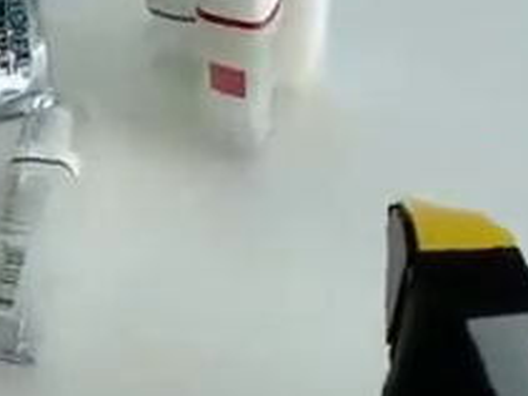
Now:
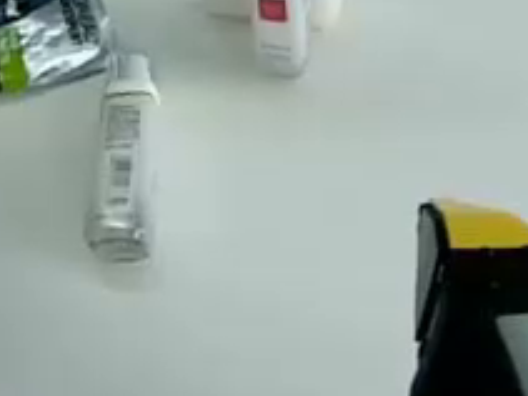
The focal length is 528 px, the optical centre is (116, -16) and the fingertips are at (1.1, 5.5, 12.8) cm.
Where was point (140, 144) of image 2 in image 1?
[40, 231]
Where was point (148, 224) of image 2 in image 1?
[36, 333]
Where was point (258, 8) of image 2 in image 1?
[210, 78]
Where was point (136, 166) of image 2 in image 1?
[30, 261]
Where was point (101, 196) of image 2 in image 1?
out of view
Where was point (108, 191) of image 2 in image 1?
out of view
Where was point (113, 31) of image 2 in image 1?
[48, 63]
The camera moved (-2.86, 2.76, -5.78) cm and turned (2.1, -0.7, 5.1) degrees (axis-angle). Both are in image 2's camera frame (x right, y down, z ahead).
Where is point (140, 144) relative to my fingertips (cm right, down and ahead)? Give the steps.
Match in image 1: (40, 231)
Lens distortion: too large to triangulate
Depth ≈ 23.5 cm
Right of the camera ≈ 1.1 cm
Down from the camera ≈ 7.4 cm
Offset = (right, down, depth) − fingertips = (1.1, 7.4, 23.5) − (1.1, 5.5, 12.8) = (0.0, 1.9, 10.7) cm
Would closing now pinch that exact spot? no
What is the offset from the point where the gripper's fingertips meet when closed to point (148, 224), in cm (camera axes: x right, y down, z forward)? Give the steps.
Match in image 1: (36, 333)
Lens distortion: too large to triangulate
Depth ≈ 20.7 cm
Right of the camera ≈ 1.4 cm
Down from the camera ≈ 10.2 cm
Offset = (right, down, depth) − fingertips = (1.4, 10.2, 20.7) − (1.1, 5.5, 12.8) = (0.3, 4.7, 7.9) cm
Would closing now pinch that exact spot? no
